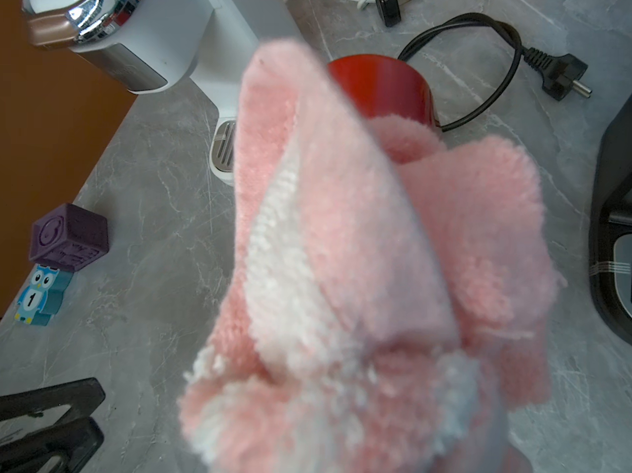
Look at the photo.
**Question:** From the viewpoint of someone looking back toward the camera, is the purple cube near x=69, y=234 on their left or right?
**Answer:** right

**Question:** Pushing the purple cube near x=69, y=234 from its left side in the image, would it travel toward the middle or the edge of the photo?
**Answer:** the middle

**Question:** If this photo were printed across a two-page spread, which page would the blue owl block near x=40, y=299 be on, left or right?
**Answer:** left

